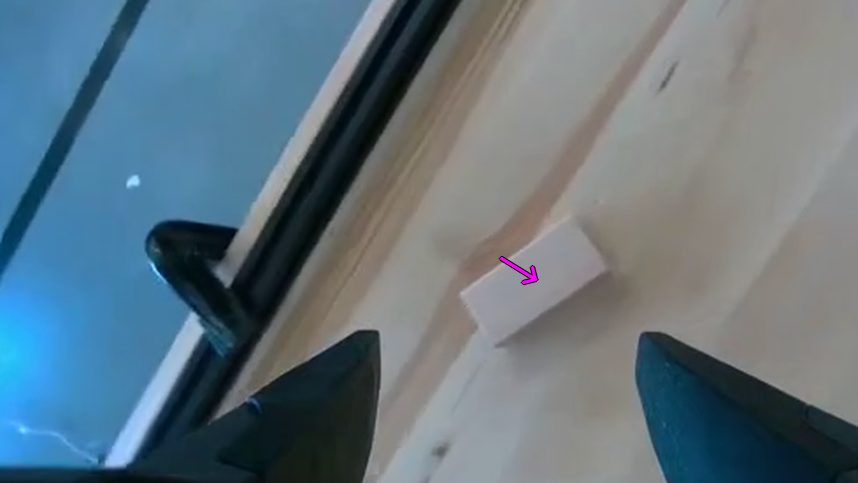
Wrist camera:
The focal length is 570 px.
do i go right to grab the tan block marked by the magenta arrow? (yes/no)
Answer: Yes.
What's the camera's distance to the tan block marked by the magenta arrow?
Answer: About 24.6 cm.
